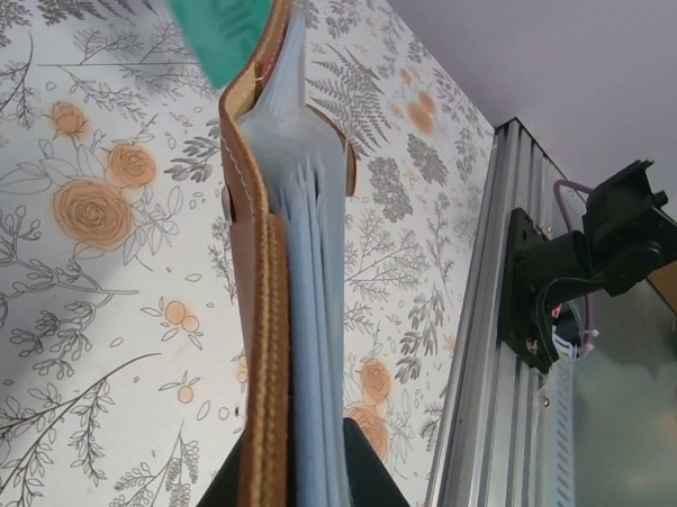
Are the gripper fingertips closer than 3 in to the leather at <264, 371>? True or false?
True.

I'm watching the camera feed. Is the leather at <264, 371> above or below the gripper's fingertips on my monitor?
Above.

